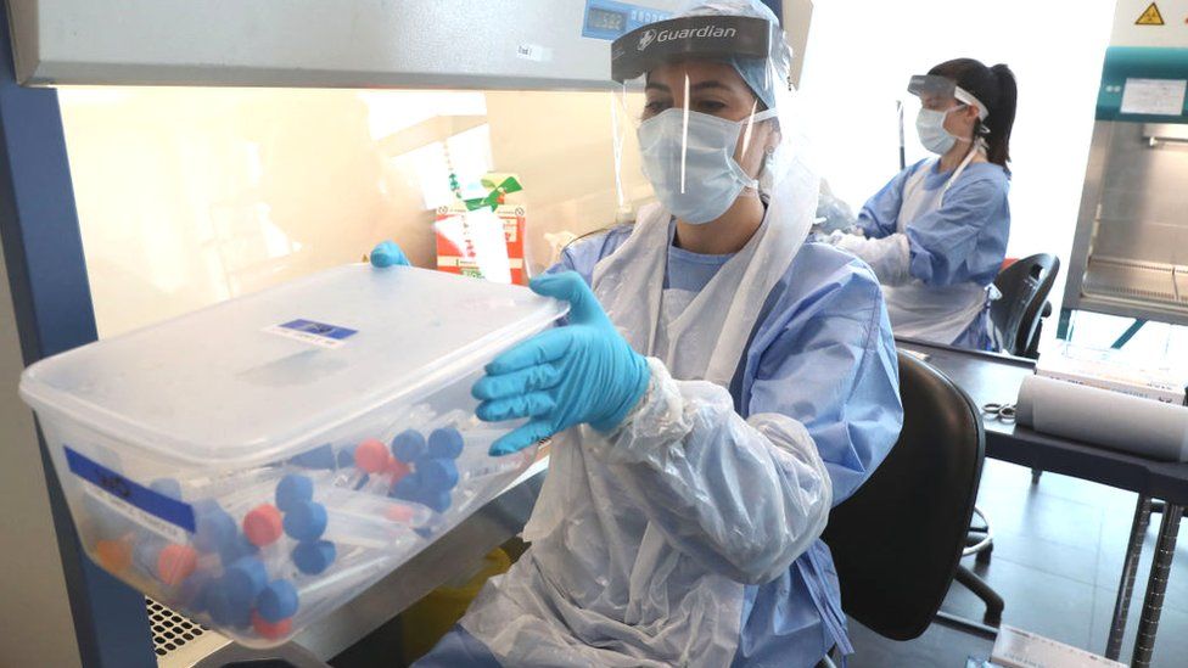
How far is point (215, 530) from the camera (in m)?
0.589
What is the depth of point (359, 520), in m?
0.664
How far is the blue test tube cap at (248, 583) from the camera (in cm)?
58.9
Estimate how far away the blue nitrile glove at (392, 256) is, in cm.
95.3
